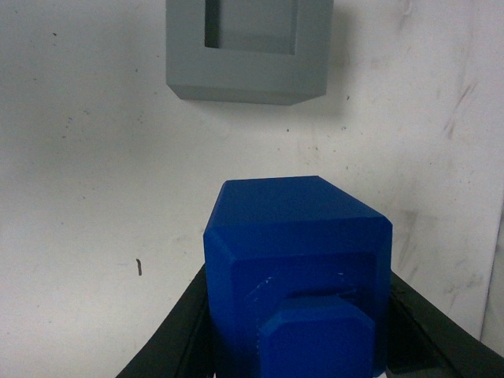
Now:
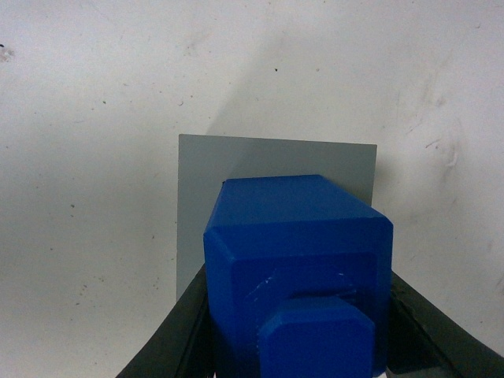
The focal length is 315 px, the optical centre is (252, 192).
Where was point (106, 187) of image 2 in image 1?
[91, 17]
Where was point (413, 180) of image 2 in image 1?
[373, 28]
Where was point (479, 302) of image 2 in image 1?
[428, 147]
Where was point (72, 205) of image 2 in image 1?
[57, 34]
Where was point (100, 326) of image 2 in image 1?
[88, 159]
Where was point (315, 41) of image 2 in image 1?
out of view
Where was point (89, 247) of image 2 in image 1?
[75, 78]
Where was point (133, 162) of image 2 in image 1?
out of view
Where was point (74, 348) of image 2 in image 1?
[63, 181]
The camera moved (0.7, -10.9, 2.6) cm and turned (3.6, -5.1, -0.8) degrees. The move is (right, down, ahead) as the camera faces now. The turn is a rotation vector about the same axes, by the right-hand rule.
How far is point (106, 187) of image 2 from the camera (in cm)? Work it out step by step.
Same point in image 1: (91, 17)
Lens distortion: small
Without the rotation = (91, 17) rotated by (-3.6, 5.1, 0.8) degrees = (131, 46)
Parallax in y = 46 - 187 = -141 px
Pixels from centre = 46 - 192 = -146 px
Depth = (focal length * move down - pixels from centre * move ahead) / parallax = (315 * (-10.9) - (-146) * 2.6) / (-141) = (-3433.5 - (-379.6)) / (-141) = -3053.9 / (-141) = 21.7 cm
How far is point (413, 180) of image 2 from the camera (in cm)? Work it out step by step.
Same point in image 1: (373, 28)
Lens distortion: small
Without the rotation = (373, 28) rotated by (-3.6, 5.1, 0.8) degrees = (404, 49)
Parallax in y = 49 - 180 = -131 px
Pixels from centre = 49 - 192 = -143 px
Depth = (focal length * move down - pixels from centre * move ahead) / parallax = (315 * (-10.9) - (-143) * 2.6) / (-131) = (-3433.5 - (-371.8)) / (-131) = -3061.7 / (-131) = 23.4 cm
